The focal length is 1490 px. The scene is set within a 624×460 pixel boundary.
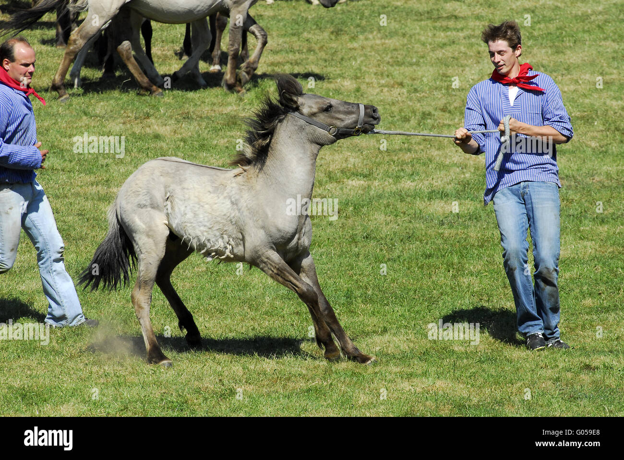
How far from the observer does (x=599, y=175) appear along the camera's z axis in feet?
76.7

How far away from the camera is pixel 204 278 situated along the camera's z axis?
674 inches

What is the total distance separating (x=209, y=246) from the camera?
12109mm

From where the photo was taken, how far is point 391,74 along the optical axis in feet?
104

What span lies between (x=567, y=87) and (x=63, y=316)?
18.6 meters

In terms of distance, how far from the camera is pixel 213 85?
29906 mm

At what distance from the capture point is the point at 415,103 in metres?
28.8

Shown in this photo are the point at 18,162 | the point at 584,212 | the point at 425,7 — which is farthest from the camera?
the point at 425,7

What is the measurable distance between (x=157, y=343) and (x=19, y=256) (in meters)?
6.24

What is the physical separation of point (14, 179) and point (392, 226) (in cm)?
825

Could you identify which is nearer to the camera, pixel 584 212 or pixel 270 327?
pixel 270 327

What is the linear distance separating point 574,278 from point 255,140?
5707 mm

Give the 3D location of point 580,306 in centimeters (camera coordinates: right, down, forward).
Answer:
(273, 78, 1514)

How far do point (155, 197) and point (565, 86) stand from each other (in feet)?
64.5

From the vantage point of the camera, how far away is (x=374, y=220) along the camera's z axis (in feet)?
67.0

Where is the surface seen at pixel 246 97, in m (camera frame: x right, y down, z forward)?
(-1.24, -2.51, 28.11)

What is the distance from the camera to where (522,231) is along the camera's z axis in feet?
41.1

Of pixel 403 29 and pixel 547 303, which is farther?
pixel 403 29

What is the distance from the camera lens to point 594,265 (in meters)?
17.4

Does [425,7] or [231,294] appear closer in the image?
[231,294]

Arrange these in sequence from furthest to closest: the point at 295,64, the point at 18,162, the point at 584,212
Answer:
1. the point at 295,64
2. the point at 584,212
3. the point at 18,162

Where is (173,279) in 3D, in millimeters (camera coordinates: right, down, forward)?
(-1590, 565, 17094)

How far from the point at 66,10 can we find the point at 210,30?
8444 mm
